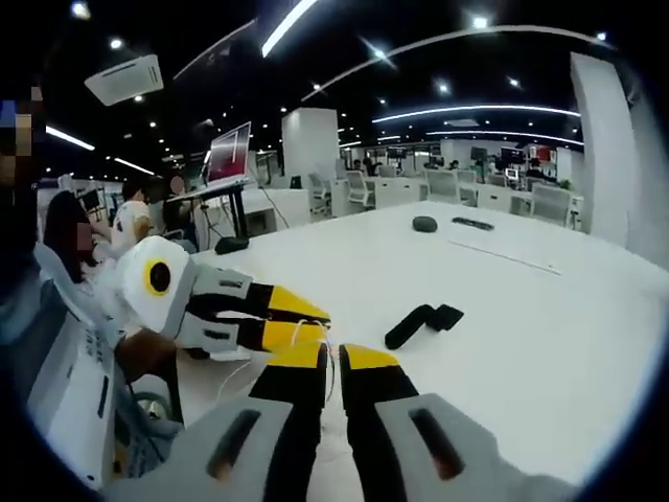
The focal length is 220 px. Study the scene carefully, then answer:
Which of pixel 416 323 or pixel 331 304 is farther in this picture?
pixel 331 304

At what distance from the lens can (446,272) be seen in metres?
0.356

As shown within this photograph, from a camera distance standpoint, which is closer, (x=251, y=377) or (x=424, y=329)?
(x=251, y=377)

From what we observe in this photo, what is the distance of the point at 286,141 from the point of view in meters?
4.573

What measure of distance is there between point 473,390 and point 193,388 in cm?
26.6

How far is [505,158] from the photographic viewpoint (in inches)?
132.67

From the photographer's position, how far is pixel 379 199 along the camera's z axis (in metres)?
3.038

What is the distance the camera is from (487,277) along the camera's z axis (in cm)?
31.8

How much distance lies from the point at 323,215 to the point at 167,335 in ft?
13.397

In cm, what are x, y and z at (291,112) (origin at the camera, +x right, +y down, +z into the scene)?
(-93.7, -307.0, 421.9)

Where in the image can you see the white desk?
(545, 344)

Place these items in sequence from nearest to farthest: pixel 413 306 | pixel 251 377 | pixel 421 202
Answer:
pixel 251 377 → pixel 413 306 → pixel 421 202

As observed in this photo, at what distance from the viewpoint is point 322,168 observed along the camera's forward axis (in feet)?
14.669

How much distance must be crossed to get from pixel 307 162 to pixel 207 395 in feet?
15.109

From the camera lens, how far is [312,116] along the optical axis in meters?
4.159

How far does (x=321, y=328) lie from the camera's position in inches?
6.45

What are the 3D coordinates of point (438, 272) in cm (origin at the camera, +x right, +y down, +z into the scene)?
(18.7, 4.1, 35.9)

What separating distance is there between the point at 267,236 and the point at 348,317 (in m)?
0.462

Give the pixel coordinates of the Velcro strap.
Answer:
[423, 321]
